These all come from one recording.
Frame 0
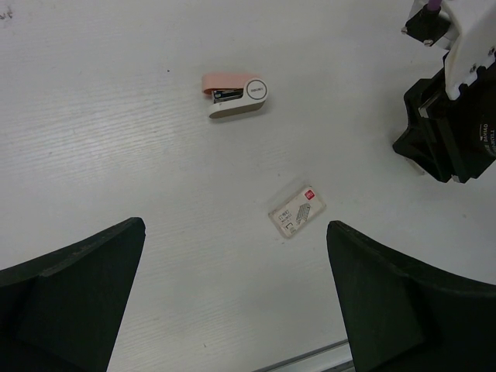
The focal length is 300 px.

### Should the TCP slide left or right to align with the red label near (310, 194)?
right

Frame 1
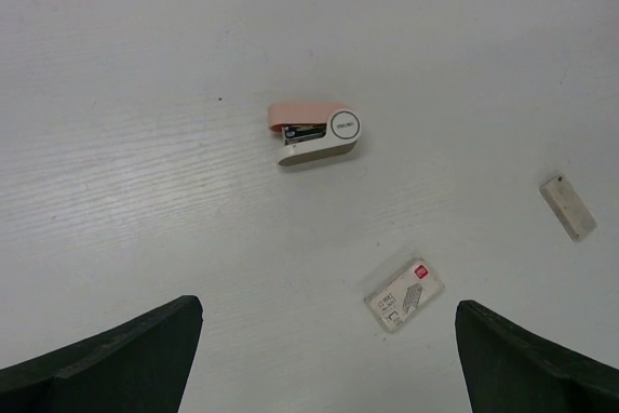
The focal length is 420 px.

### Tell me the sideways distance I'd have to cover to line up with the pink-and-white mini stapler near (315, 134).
left: 0.5 in

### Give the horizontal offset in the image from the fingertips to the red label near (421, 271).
right: 2.5 in

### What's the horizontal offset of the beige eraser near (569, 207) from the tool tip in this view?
right: 7.6 in

